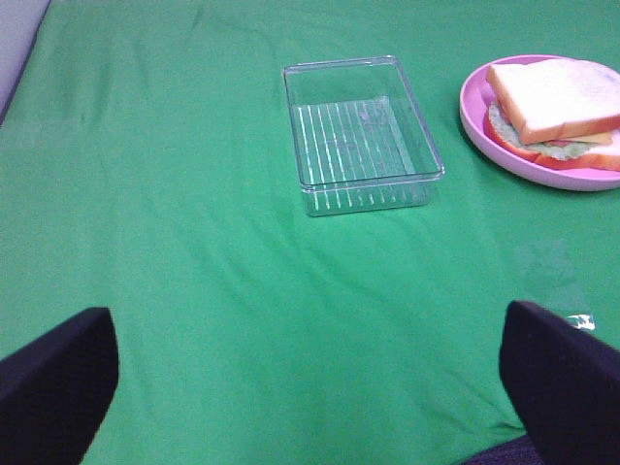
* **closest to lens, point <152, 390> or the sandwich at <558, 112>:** point <152, 390>
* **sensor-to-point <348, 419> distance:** 35.0 centimetres
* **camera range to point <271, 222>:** 45.9 centimetres
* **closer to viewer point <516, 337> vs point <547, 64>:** point <516, 337>
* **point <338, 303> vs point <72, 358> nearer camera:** point <72, 358>
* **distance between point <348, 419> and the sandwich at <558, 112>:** 35.5 centimetres
